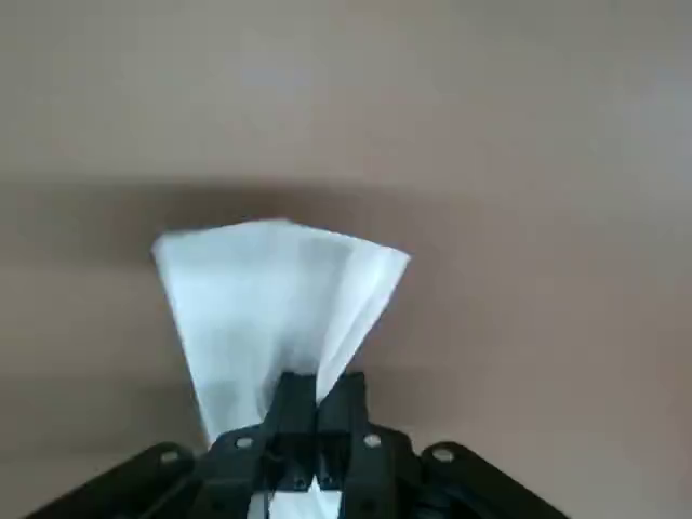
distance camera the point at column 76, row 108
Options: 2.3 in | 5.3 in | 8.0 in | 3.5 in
5.3 in
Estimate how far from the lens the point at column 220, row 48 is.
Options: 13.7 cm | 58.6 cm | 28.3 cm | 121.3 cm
13.7 cm
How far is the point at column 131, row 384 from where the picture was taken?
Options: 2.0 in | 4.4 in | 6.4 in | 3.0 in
6.4 in
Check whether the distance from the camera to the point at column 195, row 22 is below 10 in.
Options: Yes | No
Yes
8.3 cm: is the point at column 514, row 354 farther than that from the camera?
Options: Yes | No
Yes
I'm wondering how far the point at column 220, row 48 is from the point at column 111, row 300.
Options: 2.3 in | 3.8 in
3.8 in
